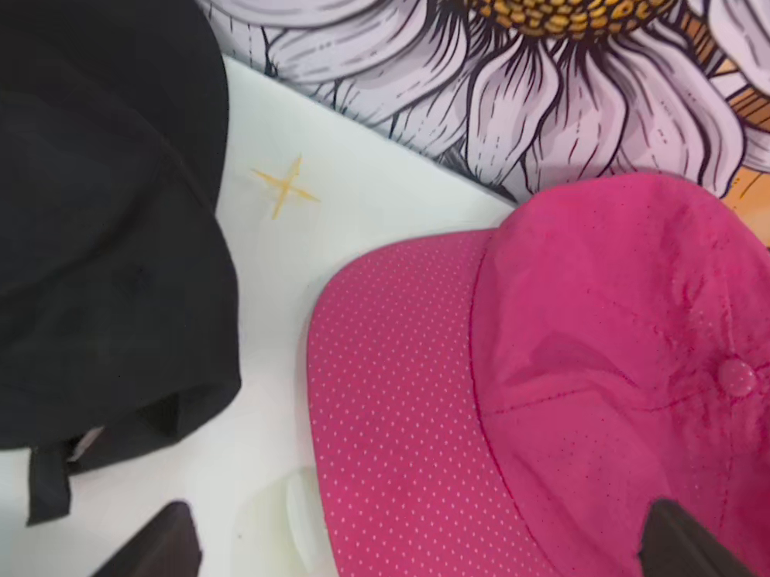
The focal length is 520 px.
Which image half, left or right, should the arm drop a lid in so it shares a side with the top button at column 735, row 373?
right
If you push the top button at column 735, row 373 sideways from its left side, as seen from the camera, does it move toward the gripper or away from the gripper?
away from the gripper
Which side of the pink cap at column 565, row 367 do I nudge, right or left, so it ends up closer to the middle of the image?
right
